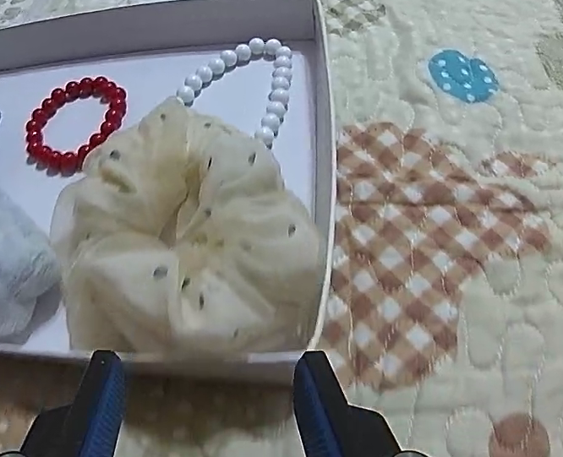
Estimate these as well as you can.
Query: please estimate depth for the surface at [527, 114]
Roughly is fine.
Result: 0.26 m.
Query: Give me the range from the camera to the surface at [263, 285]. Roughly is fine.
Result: 0.17 m.
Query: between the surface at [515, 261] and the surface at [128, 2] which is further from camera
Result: The surface at [128, 2].
